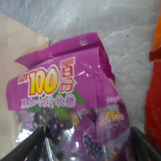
Wrist camera up/down from the gripper axis toward the purple grape pack at <62, 83>:
Up
left or right from the gripper to the purple grape pack at <62, 83>:
Left
depth at the purple grape pack at <62, 83>:
83 millimeters
